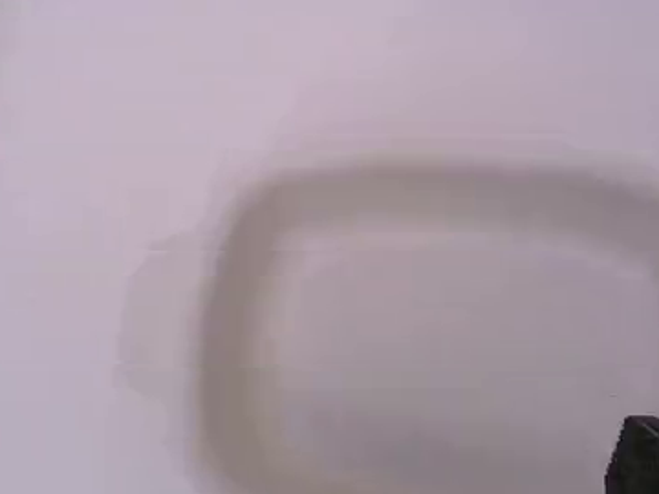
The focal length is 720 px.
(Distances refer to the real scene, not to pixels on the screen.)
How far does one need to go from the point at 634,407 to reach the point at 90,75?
0.274 m

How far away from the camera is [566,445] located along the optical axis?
0.887 feet

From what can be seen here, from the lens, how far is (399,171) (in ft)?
0.909

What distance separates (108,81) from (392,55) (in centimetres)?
13.6

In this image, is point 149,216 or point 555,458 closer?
point 555,458

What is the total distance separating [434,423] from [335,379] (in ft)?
0.131

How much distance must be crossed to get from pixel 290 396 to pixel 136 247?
93 millimetres

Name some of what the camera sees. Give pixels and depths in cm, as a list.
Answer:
- dish [467, 339]: 28.5 cm

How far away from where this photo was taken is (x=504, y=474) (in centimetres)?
26.9

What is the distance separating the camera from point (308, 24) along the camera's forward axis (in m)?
0.335

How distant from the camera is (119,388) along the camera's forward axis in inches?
11.49

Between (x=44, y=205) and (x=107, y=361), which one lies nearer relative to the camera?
(x=107, y=361)

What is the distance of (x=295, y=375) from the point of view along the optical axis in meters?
0.285

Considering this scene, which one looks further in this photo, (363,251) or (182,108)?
(182,108)

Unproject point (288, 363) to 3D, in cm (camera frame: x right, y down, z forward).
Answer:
(-1.7, 4.6, 28.7)

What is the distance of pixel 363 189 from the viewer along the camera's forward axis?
0.936 feet

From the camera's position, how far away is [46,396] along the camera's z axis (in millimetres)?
293

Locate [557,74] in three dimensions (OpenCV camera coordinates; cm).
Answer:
(9.9, -7.6, 31.7)
